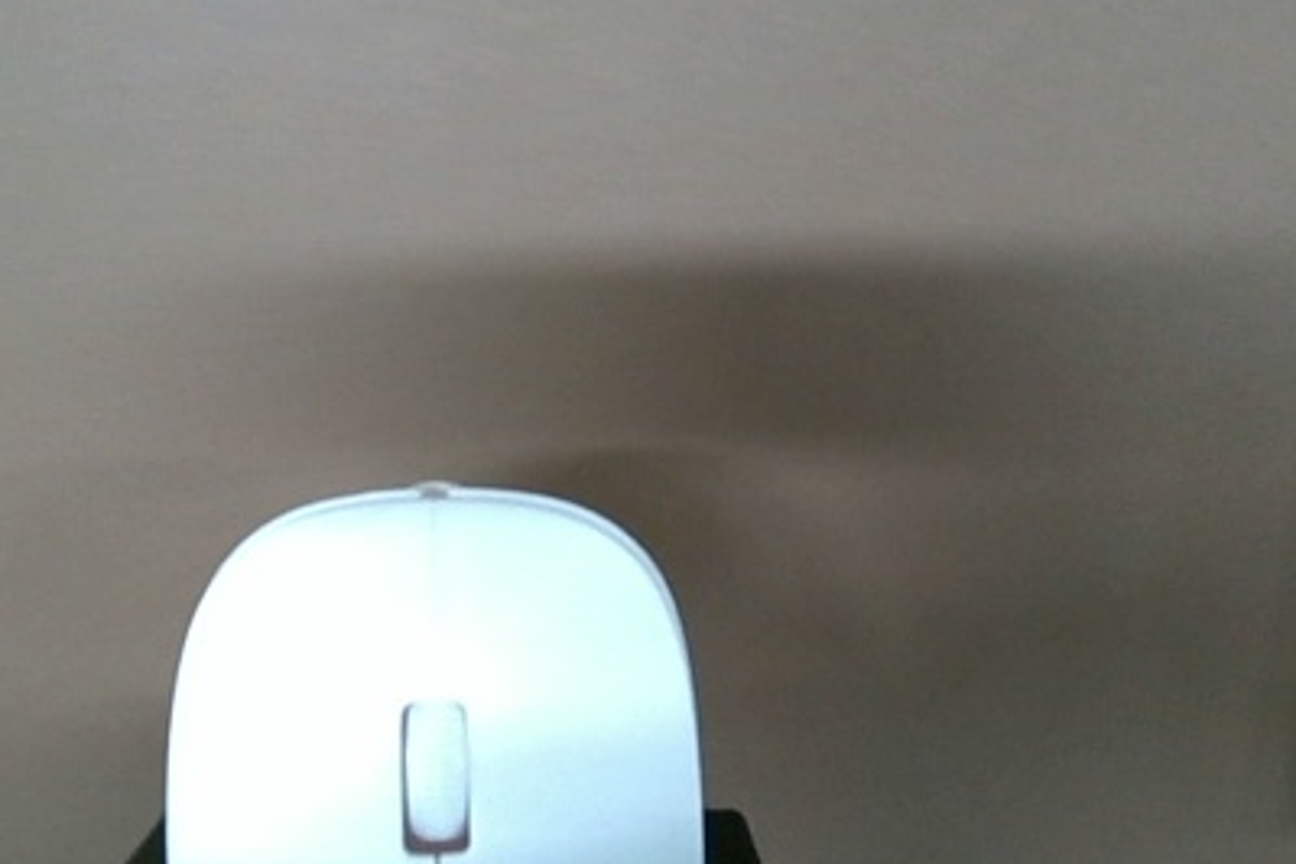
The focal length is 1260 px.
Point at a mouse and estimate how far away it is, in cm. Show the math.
Position in the image: (436, 722)
Edges: (167, 821), (699, 821)
Apparent span = 699 - 167 = 532 px
Actual span ≈ 5.8 cm
Depth = focal length · actual span / apparent span = 1260 · 5.8 / 532 = 13.7 cm
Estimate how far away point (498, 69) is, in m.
0.186
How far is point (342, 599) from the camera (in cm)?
13.6
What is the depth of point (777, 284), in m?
0.191
